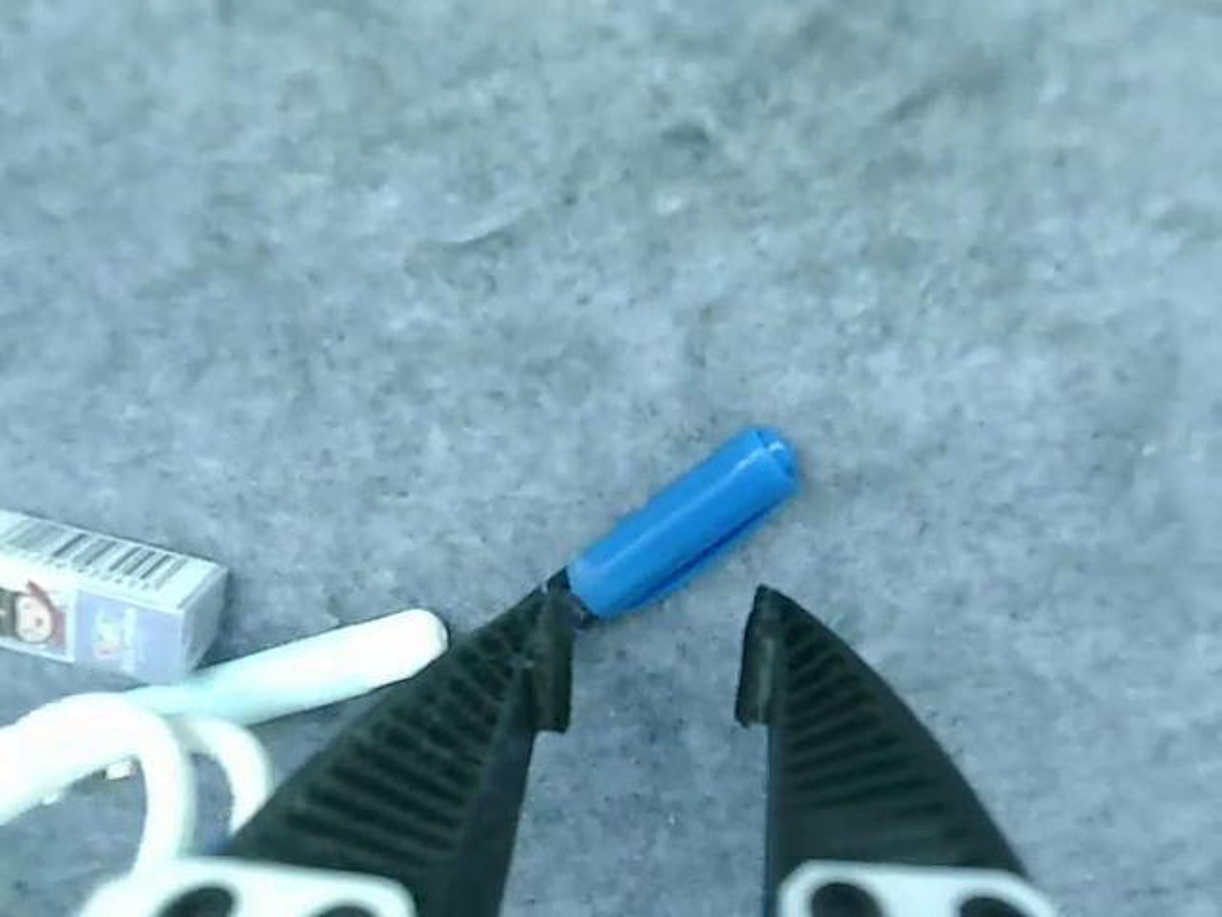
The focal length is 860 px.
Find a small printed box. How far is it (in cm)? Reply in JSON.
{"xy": [107, 595], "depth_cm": 14.1}
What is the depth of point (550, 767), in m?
0.18
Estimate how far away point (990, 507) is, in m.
0.15
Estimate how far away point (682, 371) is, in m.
0.14
